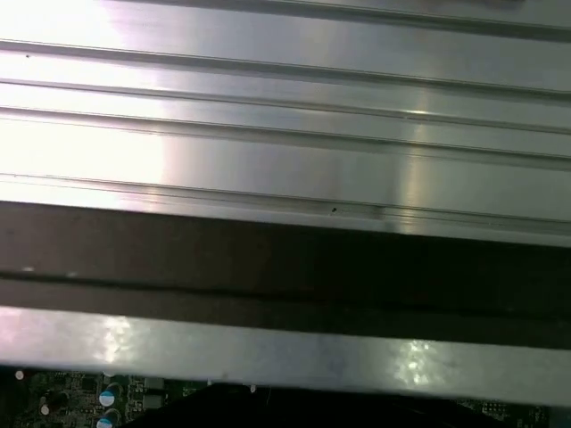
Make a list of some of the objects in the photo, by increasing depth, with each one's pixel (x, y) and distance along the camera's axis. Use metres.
1. green circuit board: [137, 394], 0.188 m
2. silver metal bar: [410, 52], 0.210 m

